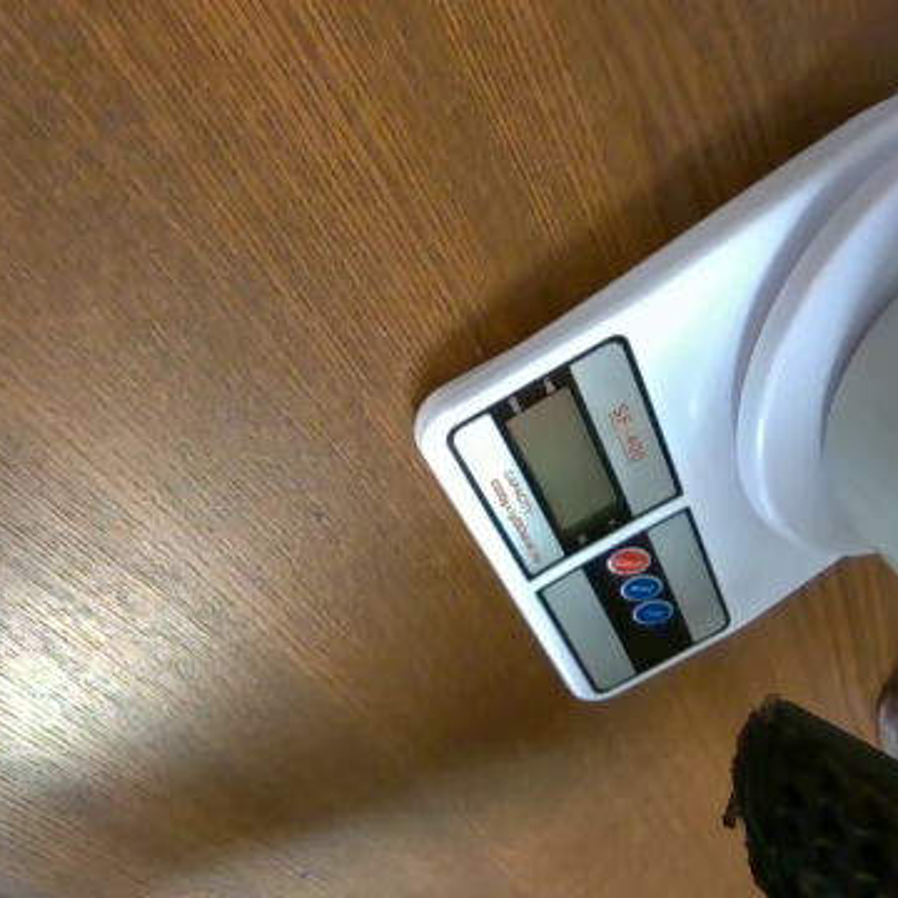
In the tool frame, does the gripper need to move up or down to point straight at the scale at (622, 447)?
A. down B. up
A. down
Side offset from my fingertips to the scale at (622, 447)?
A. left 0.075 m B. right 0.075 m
B. right 0.075 m
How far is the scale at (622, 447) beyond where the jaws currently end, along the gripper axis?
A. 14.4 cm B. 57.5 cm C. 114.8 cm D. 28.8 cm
A. 14.4 cm
